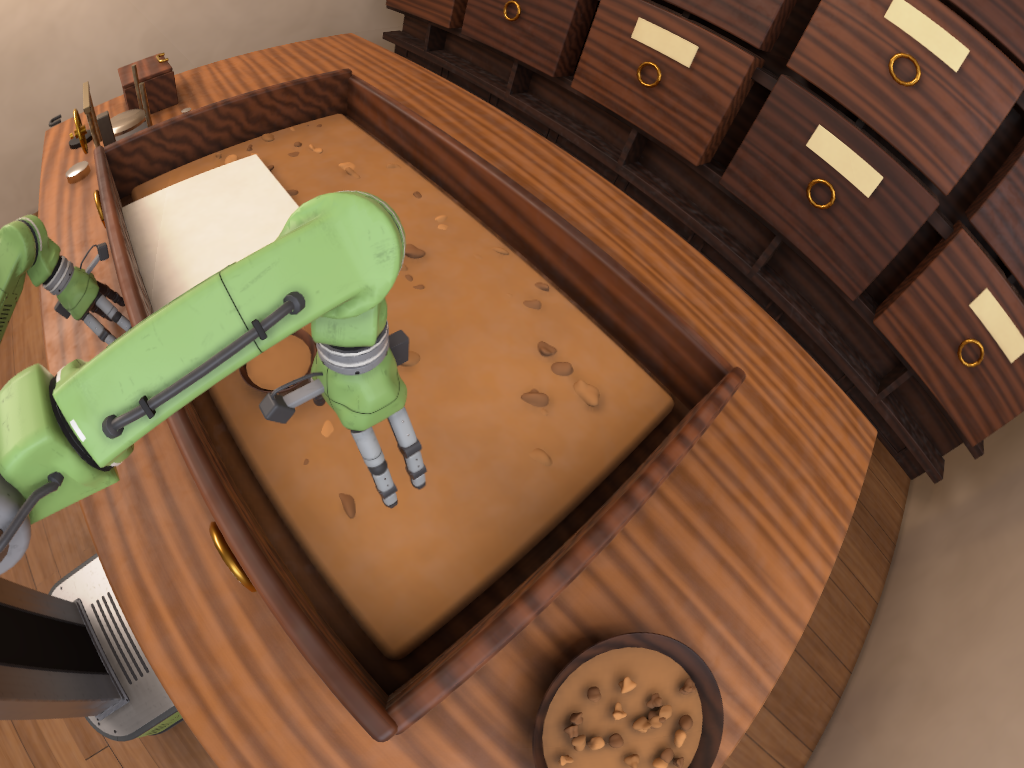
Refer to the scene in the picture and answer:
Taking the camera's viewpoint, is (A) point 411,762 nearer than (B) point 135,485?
Yes

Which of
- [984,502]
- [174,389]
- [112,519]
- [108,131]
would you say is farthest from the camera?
[984,502]

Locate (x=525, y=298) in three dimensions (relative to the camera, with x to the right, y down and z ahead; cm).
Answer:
(2.4, -15.1, 81.1)

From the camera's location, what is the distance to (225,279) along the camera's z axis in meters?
0.216

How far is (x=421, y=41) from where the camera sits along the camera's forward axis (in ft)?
7.377

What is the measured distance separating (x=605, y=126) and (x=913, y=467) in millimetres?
2035

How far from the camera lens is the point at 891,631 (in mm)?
1279

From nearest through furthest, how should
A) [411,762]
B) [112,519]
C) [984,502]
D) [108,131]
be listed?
1. [411,762]
2. [112,519]
3. [108,131]
4. [984,502]

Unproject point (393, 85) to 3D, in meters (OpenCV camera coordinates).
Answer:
(-0.412, -1.038, 1.345)

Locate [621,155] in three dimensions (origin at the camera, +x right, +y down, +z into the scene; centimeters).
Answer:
(45.7, -95.5, 173.9)

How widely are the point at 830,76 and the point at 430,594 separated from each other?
1642mm

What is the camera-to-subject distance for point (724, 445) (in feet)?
2.662

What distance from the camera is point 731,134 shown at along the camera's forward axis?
4.799 ft

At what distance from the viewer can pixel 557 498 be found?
2.030 feet

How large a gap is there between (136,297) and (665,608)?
0.892m

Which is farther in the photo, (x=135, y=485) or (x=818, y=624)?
(x=818, y=624)

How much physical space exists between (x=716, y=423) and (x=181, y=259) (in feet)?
3.434

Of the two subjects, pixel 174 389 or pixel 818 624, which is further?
pixel 818 624

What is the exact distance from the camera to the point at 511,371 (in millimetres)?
717

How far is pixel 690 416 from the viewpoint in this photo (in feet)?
2.177

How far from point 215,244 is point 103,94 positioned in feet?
7.734

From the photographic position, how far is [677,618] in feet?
2.005

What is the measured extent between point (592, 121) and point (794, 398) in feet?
5.184
